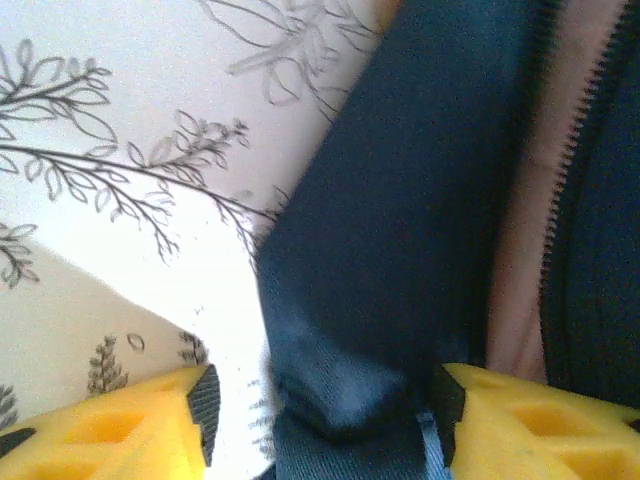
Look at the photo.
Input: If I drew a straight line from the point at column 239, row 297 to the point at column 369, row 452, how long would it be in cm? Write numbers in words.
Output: Five centimetres.
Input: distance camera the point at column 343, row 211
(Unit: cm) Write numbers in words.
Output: Nine centimetres.
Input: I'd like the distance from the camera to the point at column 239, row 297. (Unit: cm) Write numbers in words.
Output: Nine centimetres.
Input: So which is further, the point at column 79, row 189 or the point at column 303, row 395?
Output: The point at column 303, row 395.
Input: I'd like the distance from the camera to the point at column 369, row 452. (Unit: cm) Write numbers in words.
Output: Nine centimetres.
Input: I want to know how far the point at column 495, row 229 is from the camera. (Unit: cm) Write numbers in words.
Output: Ten centimetres.
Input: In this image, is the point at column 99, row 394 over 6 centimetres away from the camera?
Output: Yes.
